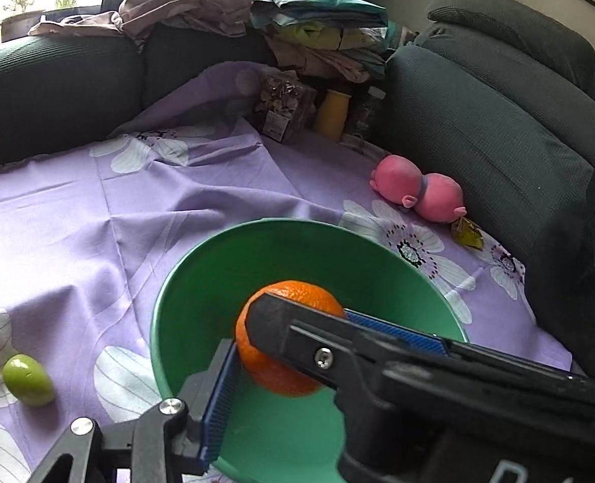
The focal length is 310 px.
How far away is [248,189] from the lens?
1.166ft

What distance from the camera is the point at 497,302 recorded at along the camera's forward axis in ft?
1.338

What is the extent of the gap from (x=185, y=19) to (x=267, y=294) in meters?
0.614

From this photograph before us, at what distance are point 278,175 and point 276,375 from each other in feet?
1.178

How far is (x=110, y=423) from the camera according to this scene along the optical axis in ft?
0.448

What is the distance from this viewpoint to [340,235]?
251 mm

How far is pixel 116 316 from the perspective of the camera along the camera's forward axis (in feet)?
0.684

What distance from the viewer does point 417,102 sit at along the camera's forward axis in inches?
25.46

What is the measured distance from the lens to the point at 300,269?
25.9 cm

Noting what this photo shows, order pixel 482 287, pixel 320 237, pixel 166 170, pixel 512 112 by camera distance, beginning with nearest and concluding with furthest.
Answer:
pixel 320 237, pixel 166 170, pixel 482 287, pixel 512 112

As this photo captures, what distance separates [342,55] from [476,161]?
0.377m

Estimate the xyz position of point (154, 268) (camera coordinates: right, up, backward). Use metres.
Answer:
(-0.131, -0.022, -0.264)

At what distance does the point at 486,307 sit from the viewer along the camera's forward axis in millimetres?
386

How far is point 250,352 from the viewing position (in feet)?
0.333

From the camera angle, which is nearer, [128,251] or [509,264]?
[128,251]

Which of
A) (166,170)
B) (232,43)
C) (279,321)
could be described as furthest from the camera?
(232,43)

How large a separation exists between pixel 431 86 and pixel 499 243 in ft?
1.337

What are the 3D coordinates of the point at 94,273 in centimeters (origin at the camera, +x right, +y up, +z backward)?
(-17.8, -2.4, -22.9)

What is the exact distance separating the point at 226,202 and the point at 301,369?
0.943 ft

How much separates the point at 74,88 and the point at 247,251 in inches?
17.83

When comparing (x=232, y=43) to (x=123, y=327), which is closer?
(x=123, y=327)

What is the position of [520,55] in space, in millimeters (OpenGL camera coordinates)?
(609, 536, -574)
